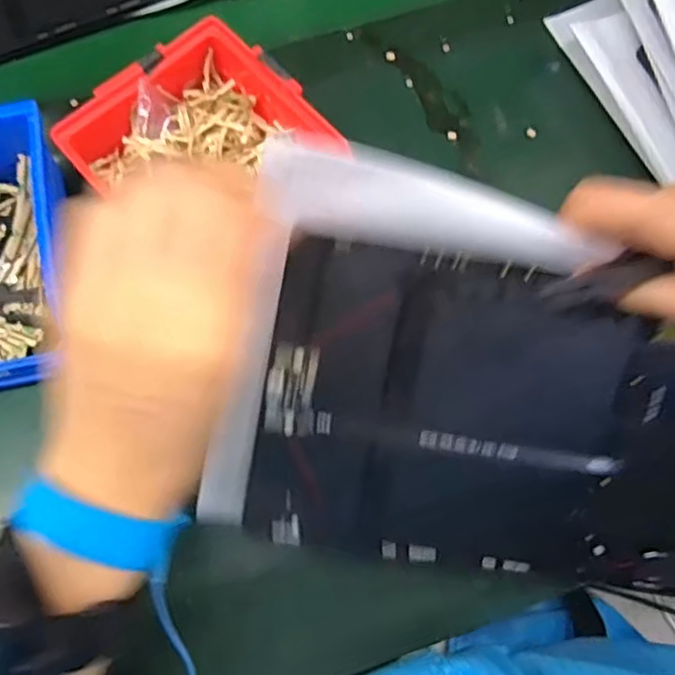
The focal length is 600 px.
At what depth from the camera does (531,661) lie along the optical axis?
11.74 inches

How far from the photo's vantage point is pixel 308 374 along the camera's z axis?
0.937 ft

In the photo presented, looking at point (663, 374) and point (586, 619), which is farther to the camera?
point (586, 619)

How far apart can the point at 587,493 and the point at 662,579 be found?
61mm

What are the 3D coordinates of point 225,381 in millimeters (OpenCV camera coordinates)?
(-38, 14, 201)

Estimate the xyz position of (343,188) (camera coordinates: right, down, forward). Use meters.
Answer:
(0.002, -0.063, 0.252)

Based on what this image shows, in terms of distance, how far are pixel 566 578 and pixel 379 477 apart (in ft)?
0.394

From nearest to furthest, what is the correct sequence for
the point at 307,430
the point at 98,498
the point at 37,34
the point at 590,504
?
the point at 98,498
the point at 307,430
the point at 590,504
the point at 37,34

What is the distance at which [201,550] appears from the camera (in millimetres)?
337

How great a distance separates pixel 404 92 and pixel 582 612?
0.398m

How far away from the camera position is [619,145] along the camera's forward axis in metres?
0.423

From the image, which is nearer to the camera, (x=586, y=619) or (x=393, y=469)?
(x=393, y=469)

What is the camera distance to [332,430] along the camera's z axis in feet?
0.963

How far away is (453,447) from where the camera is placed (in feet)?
0.983

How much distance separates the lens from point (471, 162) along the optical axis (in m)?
0.412

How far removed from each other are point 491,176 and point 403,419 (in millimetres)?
201

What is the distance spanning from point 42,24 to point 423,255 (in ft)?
1.108

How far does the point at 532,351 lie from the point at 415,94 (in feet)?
0.716

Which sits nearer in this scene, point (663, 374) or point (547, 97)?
point (663, 374)

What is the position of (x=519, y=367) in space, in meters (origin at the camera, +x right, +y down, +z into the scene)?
(0.085, 0.013, 0.296)

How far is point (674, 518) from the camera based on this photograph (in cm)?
32.5

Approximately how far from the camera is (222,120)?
1.160 feet

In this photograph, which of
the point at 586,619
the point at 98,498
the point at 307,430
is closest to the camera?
the point at 98,498
